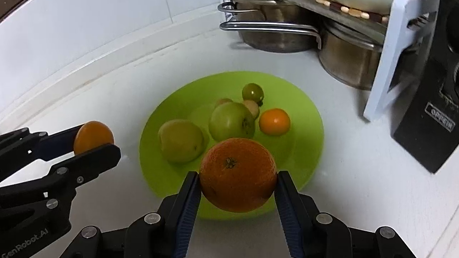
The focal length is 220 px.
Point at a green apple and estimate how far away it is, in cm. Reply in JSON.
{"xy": [231, 118], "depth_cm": 22.6}
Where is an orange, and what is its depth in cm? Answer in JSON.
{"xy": [237, 172], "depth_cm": 9.9}
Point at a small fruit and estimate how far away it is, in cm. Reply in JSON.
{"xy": [181, 139], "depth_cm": 21.7}
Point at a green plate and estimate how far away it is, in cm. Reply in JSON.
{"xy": [297, 151], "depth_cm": 22.8}
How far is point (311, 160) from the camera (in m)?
0.21
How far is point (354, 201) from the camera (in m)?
0.19
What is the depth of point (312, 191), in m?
0.21
